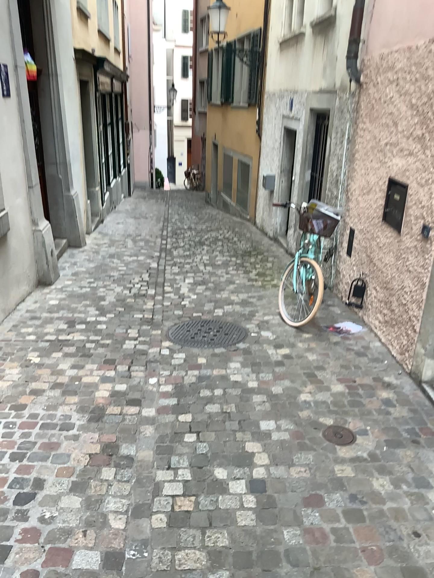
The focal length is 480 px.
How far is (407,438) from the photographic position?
2695mm

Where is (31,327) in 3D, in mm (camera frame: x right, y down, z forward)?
(-1567, 380, 4090)

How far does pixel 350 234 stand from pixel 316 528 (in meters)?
3.27

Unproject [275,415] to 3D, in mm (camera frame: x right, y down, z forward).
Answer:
(363, 808, 2928)

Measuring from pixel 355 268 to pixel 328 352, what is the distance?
1224 mm

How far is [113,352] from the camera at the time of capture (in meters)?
3.71

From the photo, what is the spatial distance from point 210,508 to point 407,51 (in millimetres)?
3346

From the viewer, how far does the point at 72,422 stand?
9.06 ft

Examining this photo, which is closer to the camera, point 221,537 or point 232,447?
point 221,537

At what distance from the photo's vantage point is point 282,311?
445cm

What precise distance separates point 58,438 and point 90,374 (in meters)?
0.76

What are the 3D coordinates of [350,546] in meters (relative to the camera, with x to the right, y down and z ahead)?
(0.55, 1.08, 1.96)

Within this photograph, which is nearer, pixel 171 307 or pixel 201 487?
pixel 201 487

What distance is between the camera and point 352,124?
4.89 meters

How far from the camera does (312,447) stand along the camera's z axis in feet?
8.59

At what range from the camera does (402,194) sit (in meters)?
3.58

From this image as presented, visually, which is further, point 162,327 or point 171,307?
point 171,307

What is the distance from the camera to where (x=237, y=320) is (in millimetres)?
4438

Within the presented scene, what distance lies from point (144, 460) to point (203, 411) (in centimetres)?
58

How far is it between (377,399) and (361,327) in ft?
4.06

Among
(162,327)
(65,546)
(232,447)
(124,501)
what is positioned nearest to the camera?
(65,546)

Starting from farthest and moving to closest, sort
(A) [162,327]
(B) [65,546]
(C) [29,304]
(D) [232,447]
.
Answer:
(C) [29,304] > (A) [162,327] > (D) [232,447] > (B) [65,546]

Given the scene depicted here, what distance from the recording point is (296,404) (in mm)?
3051
